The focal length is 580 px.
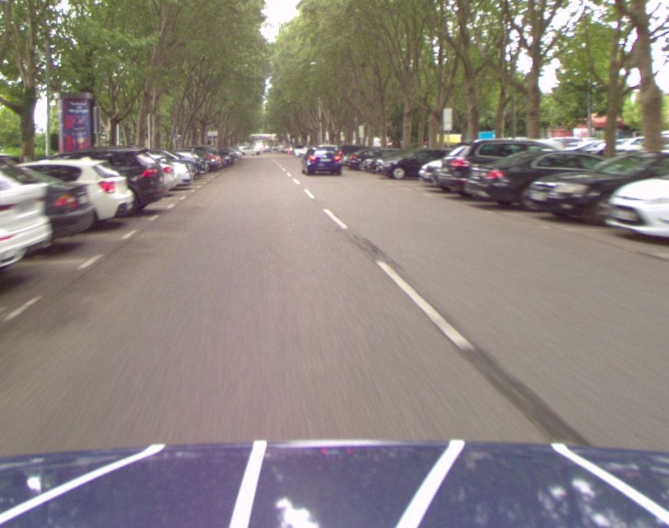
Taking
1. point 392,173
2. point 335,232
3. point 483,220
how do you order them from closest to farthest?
1. point 335,232
2. point 483,220
3. point 392,173

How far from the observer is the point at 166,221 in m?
12.9

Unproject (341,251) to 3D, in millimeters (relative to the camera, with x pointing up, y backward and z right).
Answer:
(213, -9039, 23)

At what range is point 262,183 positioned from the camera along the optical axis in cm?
2365

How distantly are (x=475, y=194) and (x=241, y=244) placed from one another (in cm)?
686

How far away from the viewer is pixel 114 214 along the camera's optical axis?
1082 centimetres

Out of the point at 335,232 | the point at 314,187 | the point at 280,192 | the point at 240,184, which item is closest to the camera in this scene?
the point at 335,232

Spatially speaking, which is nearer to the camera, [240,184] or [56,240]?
[56,240]

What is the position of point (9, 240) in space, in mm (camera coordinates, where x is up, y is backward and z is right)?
(226, -6143, -3647)

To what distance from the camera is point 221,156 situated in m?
37.5

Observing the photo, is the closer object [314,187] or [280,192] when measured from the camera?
[280,192]

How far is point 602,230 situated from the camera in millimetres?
11663

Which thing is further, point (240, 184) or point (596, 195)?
point (240, 184)

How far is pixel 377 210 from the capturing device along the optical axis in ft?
47.4

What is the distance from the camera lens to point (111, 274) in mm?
7738

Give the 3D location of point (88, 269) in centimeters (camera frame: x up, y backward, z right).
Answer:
(-9, -814, -358)

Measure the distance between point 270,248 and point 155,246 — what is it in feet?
6.76

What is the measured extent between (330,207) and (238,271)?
290 inches

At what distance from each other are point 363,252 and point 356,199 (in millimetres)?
8407

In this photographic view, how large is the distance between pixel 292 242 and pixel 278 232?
136 cm

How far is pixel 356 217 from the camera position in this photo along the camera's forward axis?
1292 centimetres

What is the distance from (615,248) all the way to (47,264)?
881cm

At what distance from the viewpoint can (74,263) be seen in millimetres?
8473
